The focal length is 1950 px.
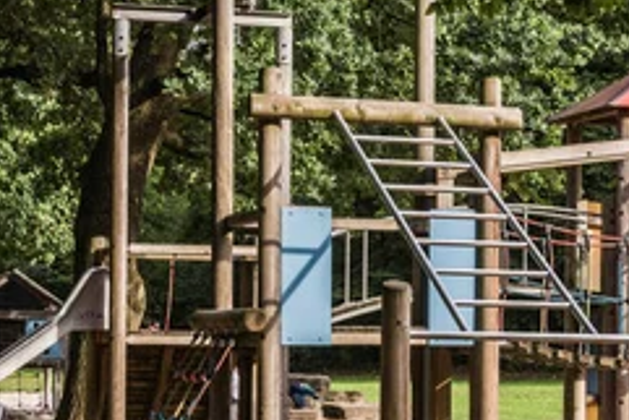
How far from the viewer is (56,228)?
1827 inches

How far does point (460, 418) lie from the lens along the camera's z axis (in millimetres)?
29774

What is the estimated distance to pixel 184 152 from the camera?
28478 mm

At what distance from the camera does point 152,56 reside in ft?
77.1

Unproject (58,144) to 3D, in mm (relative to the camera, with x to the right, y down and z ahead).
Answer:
(-4038, -1035, 31341)

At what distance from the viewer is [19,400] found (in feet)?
118

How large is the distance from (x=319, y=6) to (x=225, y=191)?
9.89m

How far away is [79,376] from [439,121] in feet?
46.2

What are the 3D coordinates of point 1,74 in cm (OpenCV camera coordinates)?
(-401, -174, 2544)

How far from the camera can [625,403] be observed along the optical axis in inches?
628

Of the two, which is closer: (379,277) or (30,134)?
(30,134)

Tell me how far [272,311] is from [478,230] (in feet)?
4.68

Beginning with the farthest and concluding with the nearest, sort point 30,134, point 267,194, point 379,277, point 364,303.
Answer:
point 379,277 > point 30,134 > point 364,303 > point 267,194

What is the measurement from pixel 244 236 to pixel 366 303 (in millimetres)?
5852

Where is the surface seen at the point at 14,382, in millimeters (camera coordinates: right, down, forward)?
(-7255, 4177, 48126)

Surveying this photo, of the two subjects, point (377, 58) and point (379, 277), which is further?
point (379, 277)

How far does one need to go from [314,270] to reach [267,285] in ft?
0.97

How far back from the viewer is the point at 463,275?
1142 centimetres

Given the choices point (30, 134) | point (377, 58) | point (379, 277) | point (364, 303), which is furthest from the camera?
point (379, 277)

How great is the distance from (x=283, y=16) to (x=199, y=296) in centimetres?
4202

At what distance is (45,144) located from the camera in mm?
31357

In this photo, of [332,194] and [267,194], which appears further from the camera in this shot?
[332,194]

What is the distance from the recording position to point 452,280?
39.8 feet
